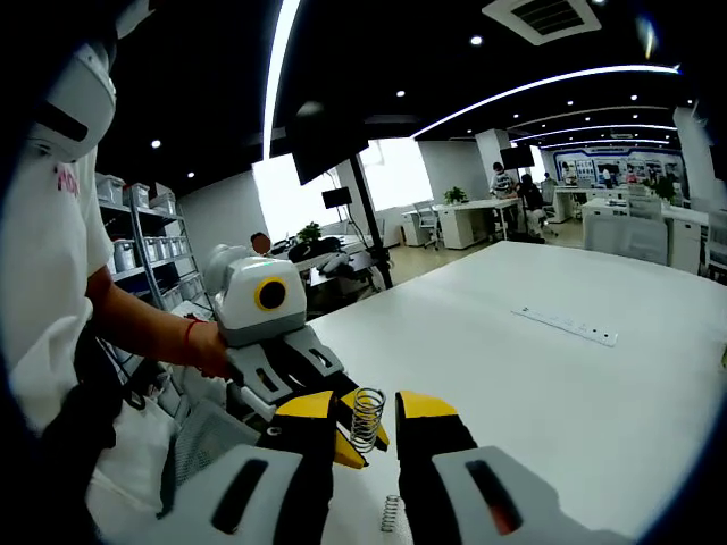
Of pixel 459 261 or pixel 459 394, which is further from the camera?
pixel 459 261

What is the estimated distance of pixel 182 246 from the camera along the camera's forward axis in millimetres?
2376

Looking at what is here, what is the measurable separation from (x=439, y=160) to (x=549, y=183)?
2.749m

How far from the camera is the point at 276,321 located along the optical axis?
0.175 m

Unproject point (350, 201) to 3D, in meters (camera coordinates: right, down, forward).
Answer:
(-0.317, -1.463, 4.203)

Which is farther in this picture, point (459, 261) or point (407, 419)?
point (459, 261)

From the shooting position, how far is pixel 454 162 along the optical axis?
17.652ft

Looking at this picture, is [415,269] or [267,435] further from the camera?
[415,269]

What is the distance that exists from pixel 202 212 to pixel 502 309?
4914 millimetres

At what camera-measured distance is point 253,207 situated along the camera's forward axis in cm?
402.4

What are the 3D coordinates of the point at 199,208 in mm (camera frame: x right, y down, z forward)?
(-3251, -1415, 3637)

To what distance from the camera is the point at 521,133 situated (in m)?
4.719

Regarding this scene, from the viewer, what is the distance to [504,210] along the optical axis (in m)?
3.472

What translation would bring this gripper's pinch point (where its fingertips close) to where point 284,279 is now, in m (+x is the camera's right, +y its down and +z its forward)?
(-0.063, -0.063, 0.037)

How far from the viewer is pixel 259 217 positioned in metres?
4.090

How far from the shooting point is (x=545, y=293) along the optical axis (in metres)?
0.529

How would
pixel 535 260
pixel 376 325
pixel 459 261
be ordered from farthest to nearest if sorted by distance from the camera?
pixel 459 261, pixel 535 260, pixel 376 325

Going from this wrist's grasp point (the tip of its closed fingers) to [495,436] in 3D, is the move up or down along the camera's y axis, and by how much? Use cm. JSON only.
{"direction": "down", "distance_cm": 15.0}

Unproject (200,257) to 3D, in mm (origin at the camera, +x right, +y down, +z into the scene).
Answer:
(-3192, -466, 3754)

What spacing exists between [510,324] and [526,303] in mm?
108

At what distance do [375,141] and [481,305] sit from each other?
204.96 inches

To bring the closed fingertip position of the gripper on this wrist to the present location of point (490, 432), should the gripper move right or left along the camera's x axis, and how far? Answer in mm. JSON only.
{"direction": "right", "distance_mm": 166}

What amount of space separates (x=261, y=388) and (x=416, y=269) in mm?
3398

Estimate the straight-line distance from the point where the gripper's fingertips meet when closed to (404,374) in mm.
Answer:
334

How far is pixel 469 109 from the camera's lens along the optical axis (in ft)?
10.796

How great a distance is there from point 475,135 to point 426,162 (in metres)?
1.708

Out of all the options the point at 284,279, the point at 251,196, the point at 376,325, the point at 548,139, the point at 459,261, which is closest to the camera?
the point at 284,279
